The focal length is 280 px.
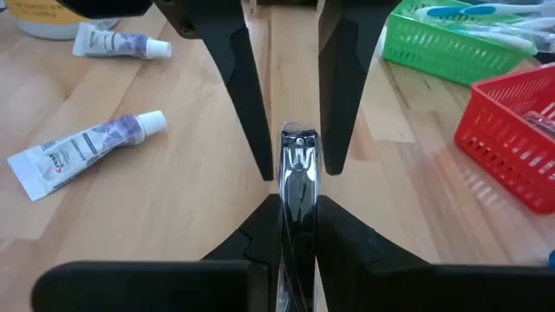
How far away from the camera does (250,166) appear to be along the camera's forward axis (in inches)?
8.61

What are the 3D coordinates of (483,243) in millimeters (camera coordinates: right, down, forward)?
(145, 61, 193)

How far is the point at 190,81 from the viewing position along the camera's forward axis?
0.936 ft

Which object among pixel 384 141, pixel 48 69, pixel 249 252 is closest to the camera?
pixel 249 252

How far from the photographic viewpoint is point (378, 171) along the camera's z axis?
9.01 inches

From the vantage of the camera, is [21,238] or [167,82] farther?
[167,82]

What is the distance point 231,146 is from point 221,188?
1.68 inches

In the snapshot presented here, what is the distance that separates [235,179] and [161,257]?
0.07 metres

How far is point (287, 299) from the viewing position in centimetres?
9.6

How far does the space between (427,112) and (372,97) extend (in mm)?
58

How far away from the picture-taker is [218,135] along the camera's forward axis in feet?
0.78

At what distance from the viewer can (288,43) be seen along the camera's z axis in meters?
0.36

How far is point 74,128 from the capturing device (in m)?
0.23

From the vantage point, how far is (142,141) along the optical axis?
22.1 cm

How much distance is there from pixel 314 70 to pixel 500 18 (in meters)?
0.22

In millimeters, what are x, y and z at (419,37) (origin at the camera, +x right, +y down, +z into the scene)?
(165, -136, 319)

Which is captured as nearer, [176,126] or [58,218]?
[58,218]
